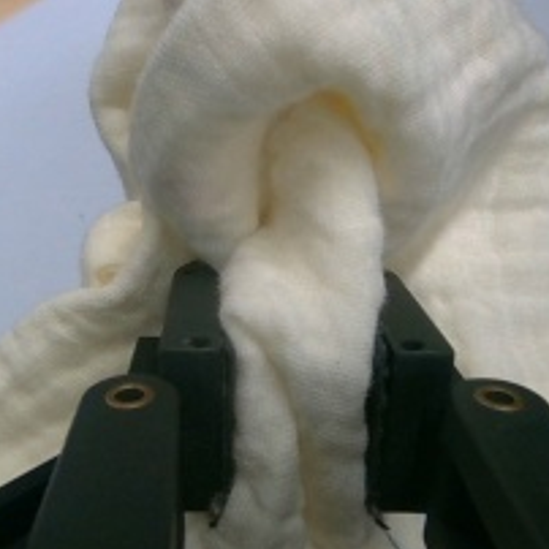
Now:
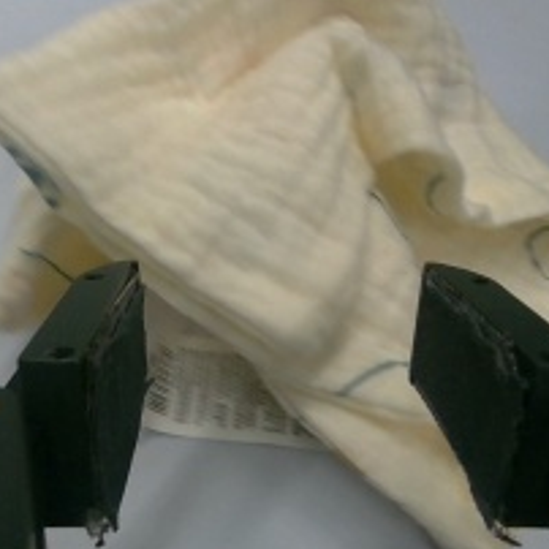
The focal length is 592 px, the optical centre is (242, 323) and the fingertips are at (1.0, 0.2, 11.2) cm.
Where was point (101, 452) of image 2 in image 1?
[345, 520]
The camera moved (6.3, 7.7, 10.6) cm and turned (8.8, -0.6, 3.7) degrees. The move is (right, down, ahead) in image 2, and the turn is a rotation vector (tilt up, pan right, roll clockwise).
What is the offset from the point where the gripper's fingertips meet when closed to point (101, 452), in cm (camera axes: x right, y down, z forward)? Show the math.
Match in image 1: (345, 520)
Lens distortion: small
With the camera's turn undone = (345, 520) rotated by (-8.8, 0.6, -3.7) degrees = (375, 620)
Parallax in x = 375 - 101 = 274 px
Pixels from centre = 375 - 242 = 133 px
Depth = (focal length * move right - pixels from centre * move ahead) / parallax = (592 * 6.3 - 133 * 10.6) / 274 = (3729.6 - 1409.8) / 274 = 2319.8 / 274 = 8.5 cm
Right of the camera = (x - centre x) * depth / focal length = (101 - 242) * 8.5 / 592 = -2.0 cm
Down from the camera = (y - centre y) * depth / focal length = (452 - 323) * 8.5 / 592 = 1.9 cm
From the fingertips = (right, down, depth) - fingertips = (-2.0, 1.9, 8.5) - (1.0, 0.2, 11.2) = (-3.0, 1.7, -2.7) cm
Would closing now pinch that exact spot? maybe
